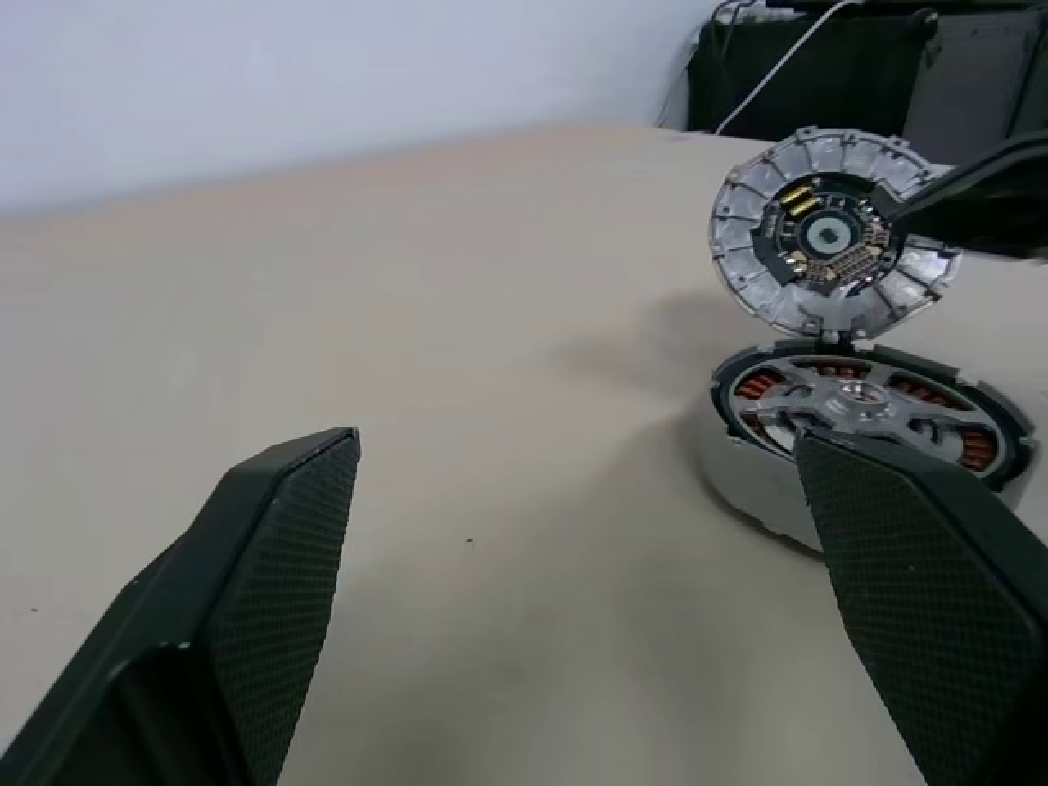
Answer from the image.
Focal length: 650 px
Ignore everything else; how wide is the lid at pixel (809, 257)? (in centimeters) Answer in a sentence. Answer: The lid at pixel (809, 257) has a width of 8.0 cm.
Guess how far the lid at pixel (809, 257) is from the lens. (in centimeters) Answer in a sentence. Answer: Measured from the camera, the lid at pixel (809, 257) is 24.1 cm away.
